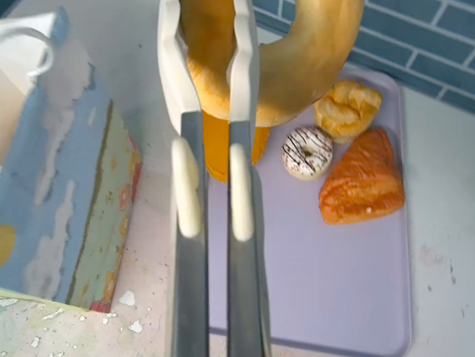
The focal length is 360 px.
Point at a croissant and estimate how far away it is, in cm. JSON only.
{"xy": [363, 188], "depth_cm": 45.4}
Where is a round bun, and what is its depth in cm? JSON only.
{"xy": [346, 109], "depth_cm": 48.2}
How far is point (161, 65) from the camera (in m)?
0.119
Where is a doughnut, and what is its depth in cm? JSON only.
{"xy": [307, 150], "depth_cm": 48.8}
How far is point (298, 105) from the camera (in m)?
0.156
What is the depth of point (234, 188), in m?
0.080
